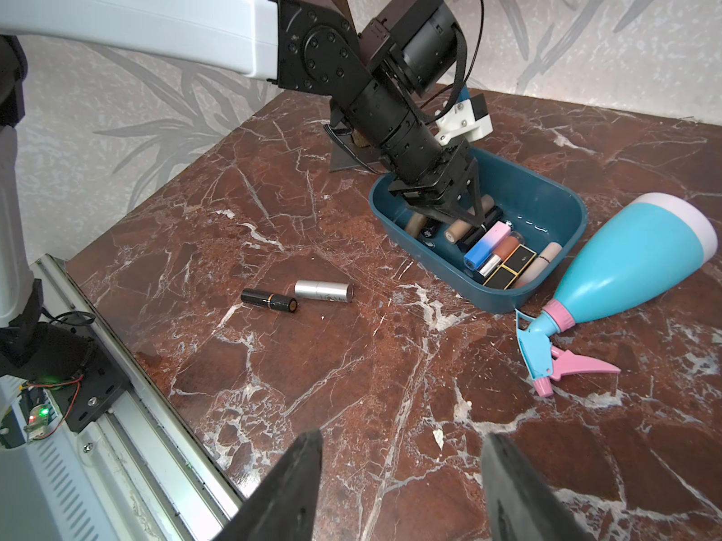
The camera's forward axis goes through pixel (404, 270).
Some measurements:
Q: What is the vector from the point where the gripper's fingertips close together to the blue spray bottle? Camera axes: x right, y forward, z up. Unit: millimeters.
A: (216, 186, 55)
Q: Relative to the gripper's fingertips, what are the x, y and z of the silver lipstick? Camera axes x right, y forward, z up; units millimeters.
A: (-97, 299, 30)
